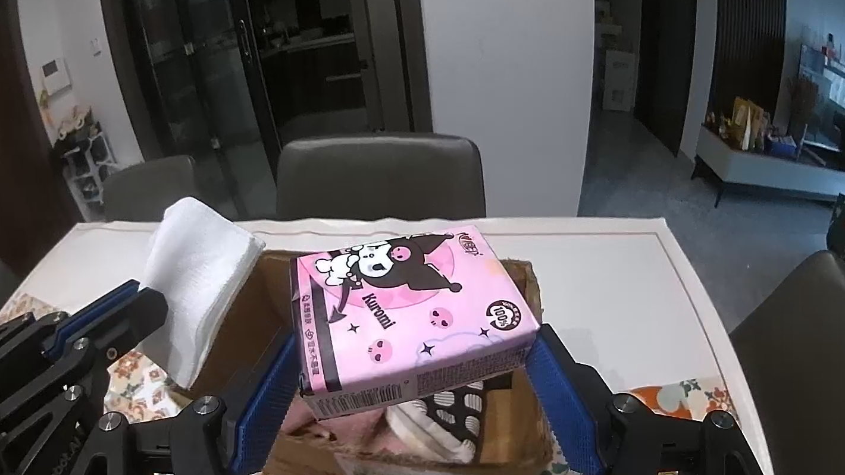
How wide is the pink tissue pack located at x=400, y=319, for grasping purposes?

Approx. 71 millimeters.

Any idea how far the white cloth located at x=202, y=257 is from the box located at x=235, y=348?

Approx. 154 millimeters.

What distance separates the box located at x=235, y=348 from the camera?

Approx. 261 millimeters.

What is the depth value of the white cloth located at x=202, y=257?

Approx. 141 millimeters.

